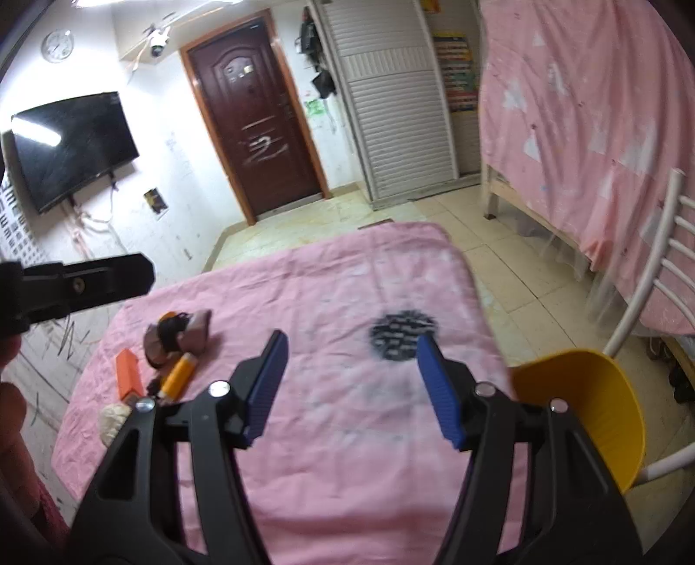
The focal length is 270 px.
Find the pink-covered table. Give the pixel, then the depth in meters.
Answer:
(348,287), 0.261 meters

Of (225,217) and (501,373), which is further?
(225,217)

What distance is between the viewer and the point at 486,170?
140.6cm

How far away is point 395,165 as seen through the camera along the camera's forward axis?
1.897 m

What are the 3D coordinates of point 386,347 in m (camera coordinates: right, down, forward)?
(0.027, 0.056, 0.197)

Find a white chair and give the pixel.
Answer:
(656,270)

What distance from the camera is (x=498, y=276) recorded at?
1.217 meters

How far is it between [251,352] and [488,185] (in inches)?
66.03

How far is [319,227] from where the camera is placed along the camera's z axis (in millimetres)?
2132

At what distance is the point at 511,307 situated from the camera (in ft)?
3.445

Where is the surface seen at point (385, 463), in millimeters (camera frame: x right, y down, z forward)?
(19, 110, 126)

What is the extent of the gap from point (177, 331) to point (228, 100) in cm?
258.0

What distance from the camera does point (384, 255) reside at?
0.282 meters

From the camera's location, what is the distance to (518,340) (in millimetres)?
913

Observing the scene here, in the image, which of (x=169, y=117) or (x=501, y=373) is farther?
(x=169, y=117)

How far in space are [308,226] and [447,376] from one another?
2187 millimetres

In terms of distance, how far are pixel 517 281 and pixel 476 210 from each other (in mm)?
765

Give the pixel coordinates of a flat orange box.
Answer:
(129, 374)

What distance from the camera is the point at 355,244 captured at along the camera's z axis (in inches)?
11.93

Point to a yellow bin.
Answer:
(582, 409)

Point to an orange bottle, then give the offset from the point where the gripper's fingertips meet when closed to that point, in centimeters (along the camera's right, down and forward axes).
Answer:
(176, 376), offset (-17.1, 6.3, 7.6)

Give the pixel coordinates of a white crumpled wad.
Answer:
(113, 422)
